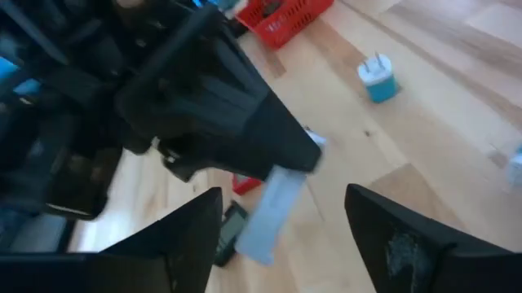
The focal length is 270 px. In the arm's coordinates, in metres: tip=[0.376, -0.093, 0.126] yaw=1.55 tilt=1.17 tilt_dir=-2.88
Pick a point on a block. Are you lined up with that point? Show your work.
Block: pixel (273, 213)
Where the gripper would land if lowered straight down: (376, 277)
Offset right in the image ≈ -0.014 m
Offset up in the image ≈ 0.002 m
Image right, in the arm's axes = (cos(yaw), sin(yaw)) = (cos(1.55), sin(1.55)) = (0.021, 1.000)
Image up, in the arm's axes = (-sin(yaw), cos(yaw)) = (-1.000, 0.021)
Move = offset right × image right + offset up × image up = -0.014 × (0.021, 1.000) + 0.002 × (-1.000, 0.021) = (-0.002, -0.014) m
Goal = tip + move = (0.376, -0.093) + (-0.002, -0.014) = (0.374, -0.107) m
Length of the move = √((-0.002)² + (-0.014)²) = 0.014 m
Lined up (within 0.02 m)? 0.014 < 0.02, so yes
